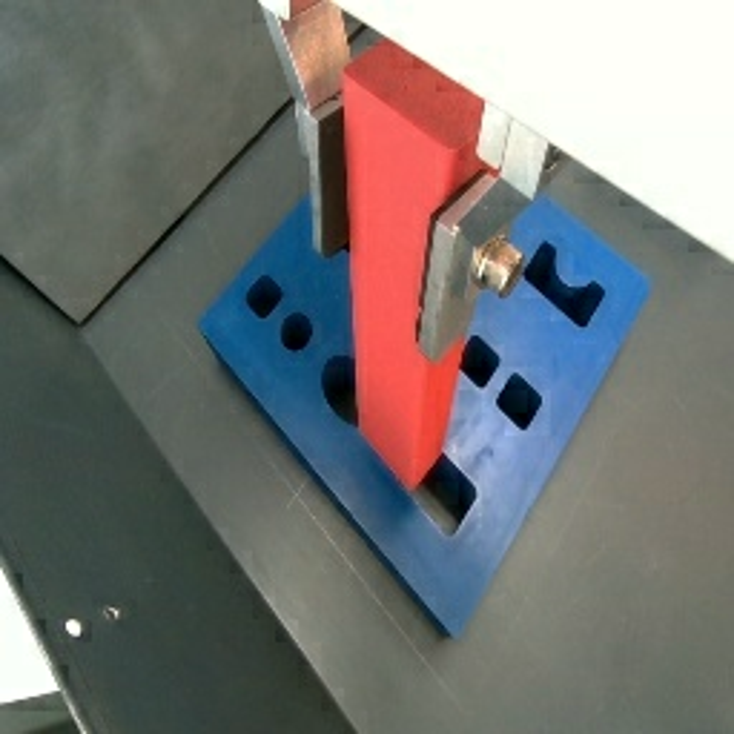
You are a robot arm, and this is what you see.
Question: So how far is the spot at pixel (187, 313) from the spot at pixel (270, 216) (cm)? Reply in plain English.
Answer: Measured point to point, the spot at pixel (187, 313) and the spot at pixel (270, 216) are 9.8 cm apart.

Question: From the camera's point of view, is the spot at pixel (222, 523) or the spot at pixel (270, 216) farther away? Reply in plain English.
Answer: For the spot at pixel (270, 216) versus the spot at pixel (222, 523), the deeper object is the spot at pixel (270, 216).

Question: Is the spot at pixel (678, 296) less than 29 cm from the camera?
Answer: nope

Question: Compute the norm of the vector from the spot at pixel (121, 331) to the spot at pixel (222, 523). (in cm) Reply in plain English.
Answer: In the real scene, the spot at pixel (121, 331) and the spot at pixel (222, 523) are separated by 15.7 cm, point to point.

